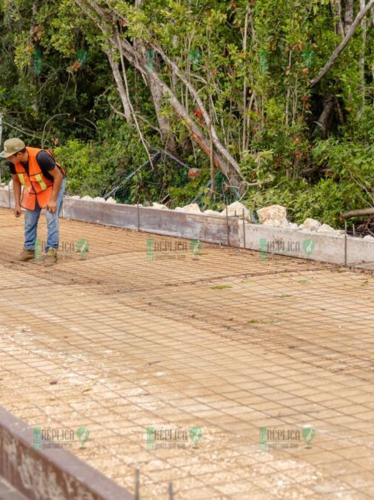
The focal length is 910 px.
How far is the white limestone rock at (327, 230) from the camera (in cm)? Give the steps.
Edges: (318, 227), (342, 232)
Actual span ~ 31.3 cm
Span in pixels = sqrt((342 - 318)**2 + (232 - 227)**2) = 25 px
Depth = focal length * actual span / span in pixels = 910 * 31.3 / 25 = 1139.3 cm
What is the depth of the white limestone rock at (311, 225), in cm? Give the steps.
Edges: (298, 227), (321, 223)
Actual span ~ 29.7 cm
Span in pixels = sqrt((321 - 298)**2 + (227 - 223)**2) = 23 px
Depth = focal length * actual span / span in pixels = 910 * 29.7 / 23 = 1175.1 cm
